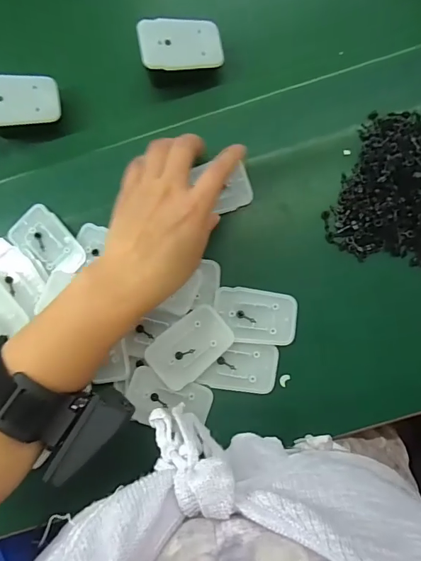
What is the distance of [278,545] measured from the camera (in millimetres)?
185

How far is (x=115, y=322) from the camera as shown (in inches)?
10.87

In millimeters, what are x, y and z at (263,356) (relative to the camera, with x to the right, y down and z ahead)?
(45, 64, 349)

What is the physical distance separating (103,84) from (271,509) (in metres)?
0.693

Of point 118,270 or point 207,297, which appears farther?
point 207,297

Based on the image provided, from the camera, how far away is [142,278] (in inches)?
10.92

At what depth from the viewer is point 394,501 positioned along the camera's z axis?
21.0 centimetres

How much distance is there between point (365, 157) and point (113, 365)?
0.911 ft

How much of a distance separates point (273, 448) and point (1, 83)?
0.353m

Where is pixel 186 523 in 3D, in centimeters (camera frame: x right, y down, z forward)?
(-1.1, 11.6, 19.8)

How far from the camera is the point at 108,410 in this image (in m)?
0.278

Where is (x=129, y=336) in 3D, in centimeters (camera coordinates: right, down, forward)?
(-6.8, 4.7, 34.6)

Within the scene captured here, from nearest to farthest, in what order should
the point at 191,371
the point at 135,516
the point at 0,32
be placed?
the point at 135,516, the point at 191,371, the point at 0,32

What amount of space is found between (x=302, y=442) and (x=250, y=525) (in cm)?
15.8

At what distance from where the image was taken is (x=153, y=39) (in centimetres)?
33.4

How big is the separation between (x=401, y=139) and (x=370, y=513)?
0.939 feet

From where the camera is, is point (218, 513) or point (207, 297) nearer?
point (218, 513)

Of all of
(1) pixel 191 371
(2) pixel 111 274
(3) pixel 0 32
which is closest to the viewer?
(2) pixel 111 274

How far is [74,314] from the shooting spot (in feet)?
0.873

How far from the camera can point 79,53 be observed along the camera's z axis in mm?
657

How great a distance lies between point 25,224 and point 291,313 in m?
0.244

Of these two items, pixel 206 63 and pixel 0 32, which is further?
pixel 0 32

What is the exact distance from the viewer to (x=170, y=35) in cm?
33.7
